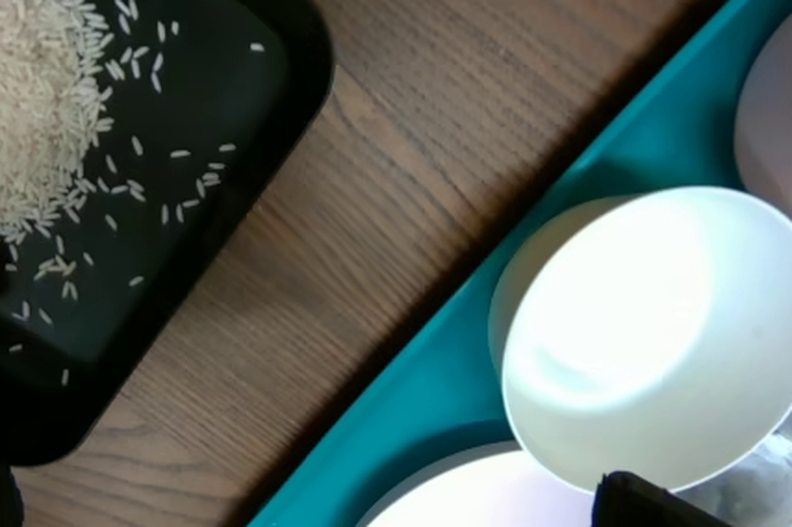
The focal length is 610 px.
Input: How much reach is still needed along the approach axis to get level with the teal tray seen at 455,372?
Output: Approximately 147 millimeters.
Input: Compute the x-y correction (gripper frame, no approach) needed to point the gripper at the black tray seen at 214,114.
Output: 34 millimeters to the left / 31 millimeters up.
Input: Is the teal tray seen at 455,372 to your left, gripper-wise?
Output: No.
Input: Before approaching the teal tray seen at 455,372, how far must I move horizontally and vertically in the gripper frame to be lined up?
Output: 64 millimeters to the right / 78 millimeters down.
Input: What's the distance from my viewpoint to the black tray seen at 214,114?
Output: Approximately 218 millimeters.
